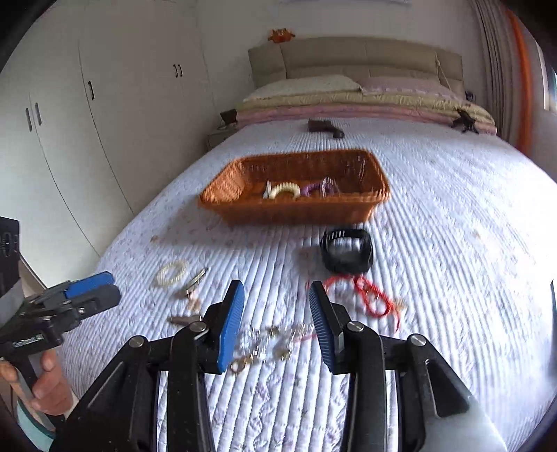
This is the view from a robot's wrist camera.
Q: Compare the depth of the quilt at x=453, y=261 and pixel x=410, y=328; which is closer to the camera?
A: pixel x=410, y=328
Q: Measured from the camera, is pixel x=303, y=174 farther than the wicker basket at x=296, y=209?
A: yes
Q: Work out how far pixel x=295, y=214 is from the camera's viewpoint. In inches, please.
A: 11.8 in
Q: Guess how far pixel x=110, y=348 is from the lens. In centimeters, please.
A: 19.0 cm
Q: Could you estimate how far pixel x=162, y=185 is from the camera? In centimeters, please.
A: 132.5 cm
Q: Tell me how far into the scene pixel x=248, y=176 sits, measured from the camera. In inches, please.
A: 17.5 in
